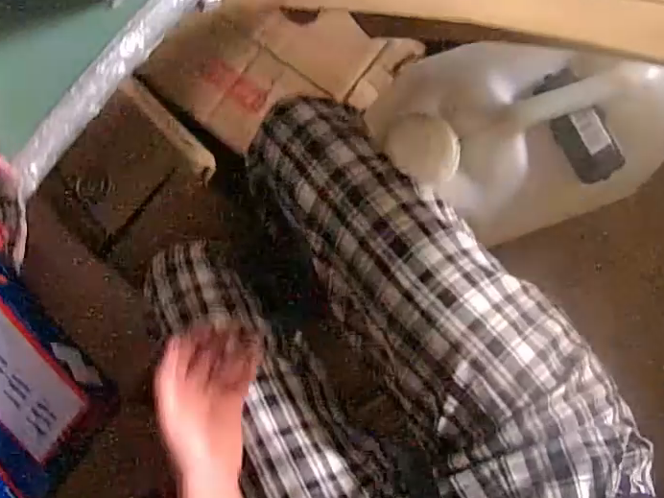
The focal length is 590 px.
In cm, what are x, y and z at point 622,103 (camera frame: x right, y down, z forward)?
(26.1, -12.8, 47.3)

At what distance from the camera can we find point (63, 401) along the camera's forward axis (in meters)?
0.673

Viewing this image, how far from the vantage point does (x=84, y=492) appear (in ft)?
2.184

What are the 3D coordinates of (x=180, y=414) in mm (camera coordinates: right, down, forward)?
(-111, 121, 411)

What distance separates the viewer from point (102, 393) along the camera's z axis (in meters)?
0.690

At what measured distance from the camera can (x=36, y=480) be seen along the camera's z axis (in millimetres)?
655

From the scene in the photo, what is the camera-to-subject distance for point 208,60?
78.6cm

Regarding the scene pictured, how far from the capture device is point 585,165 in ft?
1.689

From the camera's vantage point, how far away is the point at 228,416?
0.454 m

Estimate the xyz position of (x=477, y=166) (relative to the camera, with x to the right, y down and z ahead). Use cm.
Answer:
(13.2, -7.5, 52.4)

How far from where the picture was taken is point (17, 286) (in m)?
0.677

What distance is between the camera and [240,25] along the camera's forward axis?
77.0 centimetres
